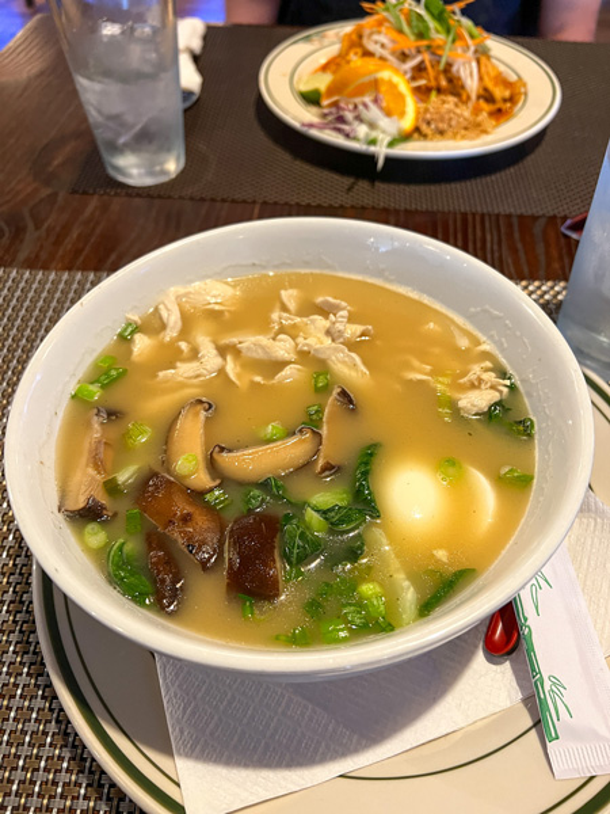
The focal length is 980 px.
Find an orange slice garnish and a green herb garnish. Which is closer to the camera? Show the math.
Orange slice garnish: at (373, 86), depth ≈ 70.2 cm
Green herb garnish: at (365, 480), depth ≈ 43.1 cm
Depths: 43.1 < 70.2
Closer to the camera: green herb garnish
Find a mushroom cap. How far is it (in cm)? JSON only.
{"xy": [267, 457], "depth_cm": 43.7}
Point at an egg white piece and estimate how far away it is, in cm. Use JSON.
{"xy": [435, 506], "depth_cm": 42.5}
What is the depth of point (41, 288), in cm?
56.9
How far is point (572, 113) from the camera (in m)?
0.73
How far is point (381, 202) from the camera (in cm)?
64.2
